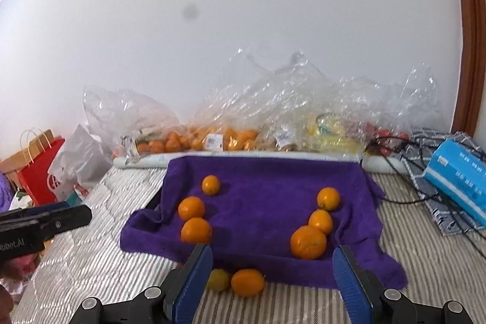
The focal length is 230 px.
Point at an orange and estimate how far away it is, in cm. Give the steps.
Location: (307, 242)
Opposite edges: (290, 240), (326, 245)
Size in pixels = √((326 - 290)² + (245 - 240)²) = 36 px
Physical size ≈ 4.1 cm
Depth = focal length × physical size / size in pixels = 230 × 4.1 / 36 = 26.2 cm
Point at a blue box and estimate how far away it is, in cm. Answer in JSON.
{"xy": [454, 170], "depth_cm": 27.1}
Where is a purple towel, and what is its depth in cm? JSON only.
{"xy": [266, 197], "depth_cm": 36.9}
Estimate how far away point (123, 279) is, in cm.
25.7
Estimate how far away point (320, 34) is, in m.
0.415
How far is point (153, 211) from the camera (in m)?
0.323
